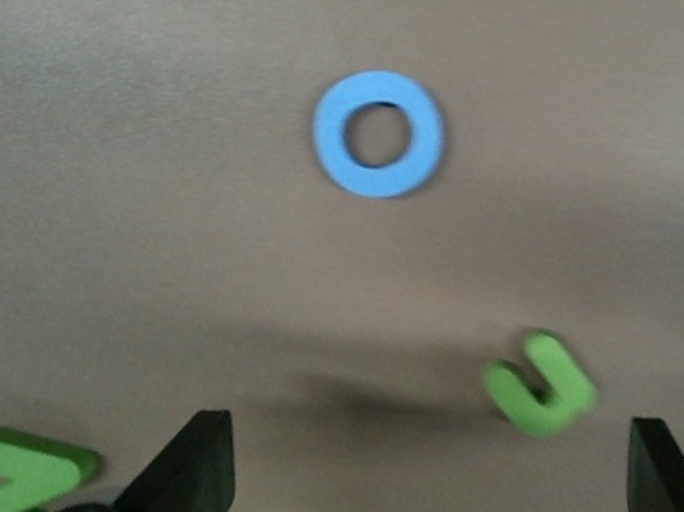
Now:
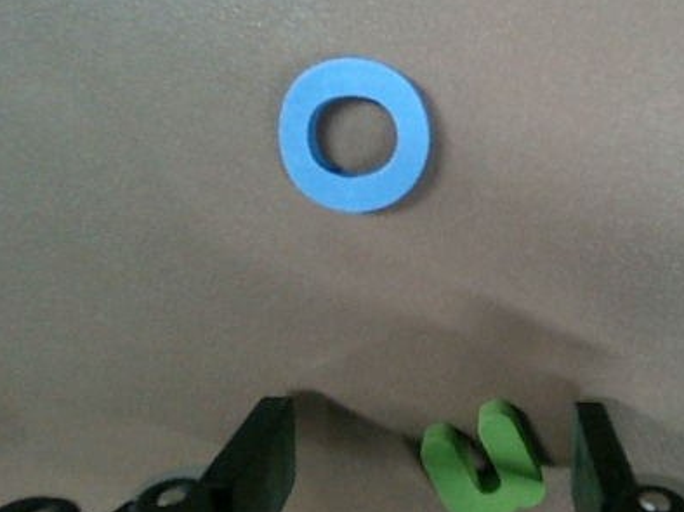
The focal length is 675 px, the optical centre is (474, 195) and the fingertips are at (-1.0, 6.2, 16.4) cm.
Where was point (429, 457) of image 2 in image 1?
[488, 384]
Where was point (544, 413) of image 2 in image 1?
[586, 339]
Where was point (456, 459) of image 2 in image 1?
[513, 380]
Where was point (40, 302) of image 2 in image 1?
[125, 334]
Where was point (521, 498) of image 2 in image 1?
[579, 403]
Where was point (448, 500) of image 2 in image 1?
[513, 417]
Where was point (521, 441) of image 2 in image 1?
[566, 354]
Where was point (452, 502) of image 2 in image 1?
[517, 418]
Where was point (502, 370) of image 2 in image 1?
[541, 304]
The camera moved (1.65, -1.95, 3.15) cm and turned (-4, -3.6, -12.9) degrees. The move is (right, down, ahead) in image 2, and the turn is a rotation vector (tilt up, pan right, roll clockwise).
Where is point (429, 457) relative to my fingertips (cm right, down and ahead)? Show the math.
Match in image 1: (488, 384)
Lens distortion: small
With the camera's turn undone = (488, 384) rotated by (4, 3.6, 12.9) degrees = (493, 338)
Parallax in y = 338 - 457 = -119 px
Pixels from centre = 338 - 195 = 143 px
Depth = (focal length * move down - pixels from centre * move ahead) / parallax = (675 * (-1.95) - 143 * 3.15) / (-119) = (-1316.25 - 450.45) / (-119) = -1766.7 / (-119) = 14.8 cm
Right of the camera = (x - centre x) * depth / focal length = (429 - 474) * 14.8 / 675 = -1.0 cm
Down from the camera = (y - centre y) * depth / focal length = (457 - 195) * 14.8 / 675 = 5.7 cm
From the fingertips = (right, down, depth) - fingertips = (-1.0, 5.7, 14.8) - (-1.0, 6.2, 16.4) = (0.0, -0.5, -1.6) cm
Would closing now pinch that exact spot? yes
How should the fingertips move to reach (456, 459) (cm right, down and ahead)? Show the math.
Match in image 1: (513, 380)
Lens distortion: small
With the camera's turn undone = (513, 380) rotated by (4, 3.6, 12.9) degrees = (518, 340)
Parallax in y = 340 - 459 = -119 px
Pixels from centre = 340 - 195 = 145 px
Depth = (focal length * move down - pixels from centre * move ahead) / parallax = (675 * (-1.95) - 145 * 3.15) / (-119) = (-1316.25 - 456.75) / (-119) = -1773 / (-119) = 14.9 cm
Right of the camera = (x - centre x) * depth / focal length = (456 - 474) * 14.9 / 675 = -0.4 cm
Down from the camera = (y - centre y) * depth / focal length = (459 - 195) * 14.9 / 675 = 5.8 cm
From the fingertips = (right, down, depth) - fingertips = (-0.4, 5.8, 14.9) - (-1.0, 6.2, 16.4) = (0.6, -0.4, -1.5) cm
Would closing now pinch that exact spot? yes
